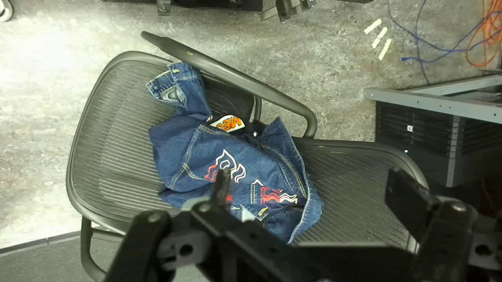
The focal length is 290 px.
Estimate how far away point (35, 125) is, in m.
1.106
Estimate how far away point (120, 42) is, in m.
1.101
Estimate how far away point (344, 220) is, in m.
0.567
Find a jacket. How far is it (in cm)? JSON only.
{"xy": [243, 156], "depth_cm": 61.6}
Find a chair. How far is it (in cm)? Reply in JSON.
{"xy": [353, 180], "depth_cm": 56.7}
